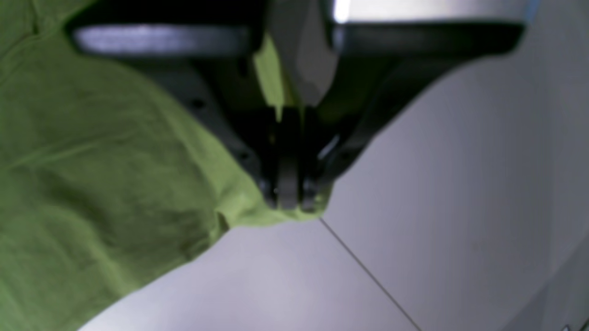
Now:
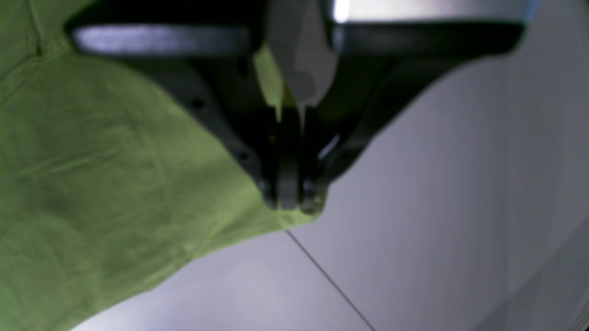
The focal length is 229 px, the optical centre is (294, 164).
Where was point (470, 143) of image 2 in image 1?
[513, 118]
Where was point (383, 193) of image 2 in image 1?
[421, 176]
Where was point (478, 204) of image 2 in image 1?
[522, 185]
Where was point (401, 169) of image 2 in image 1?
[441, 149]
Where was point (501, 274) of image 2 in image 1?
[543, 259]
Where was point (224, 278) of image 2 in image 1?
[251, 271]
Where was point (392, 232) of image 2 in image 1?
[432, 220]
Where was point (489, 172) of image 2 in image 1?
[532, 150]
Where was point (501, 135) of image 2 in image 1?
[542, 110]
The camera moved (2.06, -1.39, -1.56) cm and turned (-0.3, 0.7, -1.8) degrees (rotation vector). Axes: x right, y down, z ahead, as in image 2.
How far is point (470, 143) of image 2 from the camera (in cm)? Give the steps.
Same point in image 1: (513, 118)
Lens distortion: too large to triangulate
Estimated depth ≈ 21.3 cm
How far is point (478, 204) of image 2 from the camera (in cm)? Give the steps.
Same point in image 1: (522, 185)
Lens distortion: too large to triangulate
Estimated depth ≈ 22.3 cm
